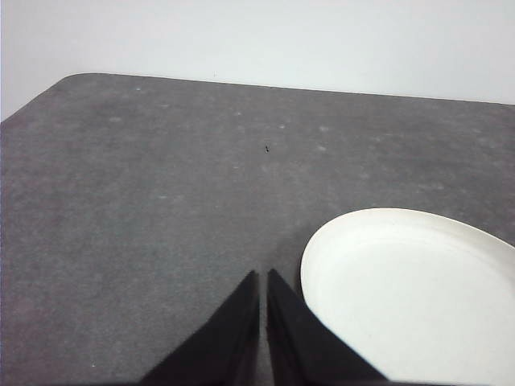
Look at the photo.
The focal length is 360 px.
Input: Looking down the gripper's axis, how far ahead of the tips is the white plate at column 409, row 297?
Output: 13.1 centimetres
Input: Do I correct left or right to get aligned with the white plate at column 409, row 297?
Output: Right
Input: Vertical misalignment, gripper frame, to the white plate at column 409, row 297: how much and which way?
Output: Down by 10.3 centimetres
